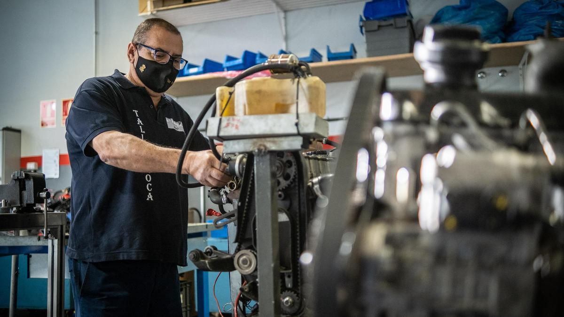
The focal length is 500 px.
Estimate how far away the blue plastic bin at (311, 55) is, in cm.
383.2
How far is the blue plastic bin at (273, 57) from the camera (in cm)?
389.6
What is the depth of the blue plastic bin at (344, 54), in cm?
377.1
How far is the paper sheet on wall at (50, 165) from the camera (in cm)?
498.4
